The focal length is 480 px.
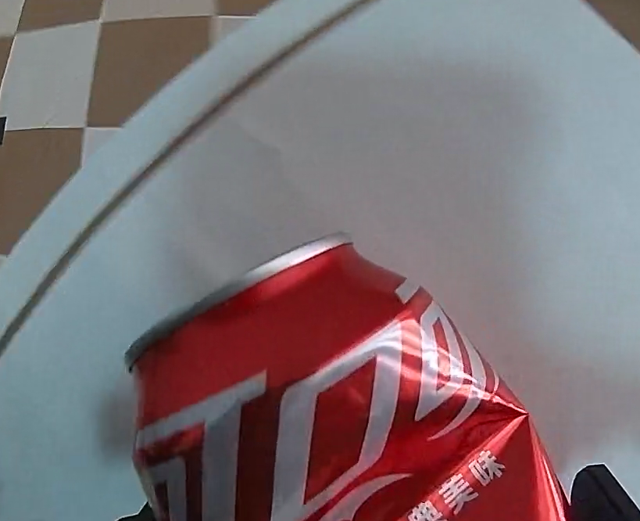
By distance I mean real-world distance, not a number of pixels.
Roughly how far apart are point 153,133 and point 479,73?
11.1 cm

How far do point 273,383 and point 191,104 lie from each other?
0.384ft

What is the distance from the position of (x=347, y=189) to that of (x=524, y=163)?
0.186ft

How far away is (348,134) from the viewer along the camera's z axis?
0.488ft

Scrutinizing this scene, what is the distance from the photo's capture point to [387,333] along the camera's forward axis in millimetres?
79

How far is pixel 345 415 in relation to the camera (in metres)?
0.074

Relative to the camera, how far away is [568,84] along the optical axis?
14.6 centimetres

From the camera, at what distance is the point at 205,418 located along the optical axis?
0.074m

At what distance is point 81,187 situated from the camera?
156 mm

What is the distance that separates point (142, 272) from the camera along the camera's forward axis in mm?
147

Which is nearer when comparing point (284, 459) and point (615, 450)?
point (284, 459)

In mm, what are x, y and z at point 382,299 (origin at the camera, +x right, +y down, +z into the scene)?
(11, 7, 82)

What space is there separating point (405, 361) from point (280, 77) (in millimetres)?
114

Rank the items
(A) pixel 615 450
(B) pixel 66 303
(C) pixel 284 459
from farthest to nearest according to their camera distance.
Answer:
1. (B) pixel 66 303
2. (A) pixel 615 450
3. (C) pixel 284 459

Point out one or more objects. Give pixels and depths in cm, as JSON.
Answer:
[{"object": "dented red soda can", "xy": [347, 493], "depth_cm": 7.2}, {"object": "white table", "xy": [472, 156], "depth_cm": 14.4}]

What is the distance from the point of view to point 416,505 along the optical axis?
73mm

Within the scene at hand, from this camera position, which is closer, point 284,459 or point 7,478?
point 284,459

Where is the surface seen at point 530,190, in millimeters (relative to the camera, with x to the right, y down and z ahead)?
(64, -24, 140)
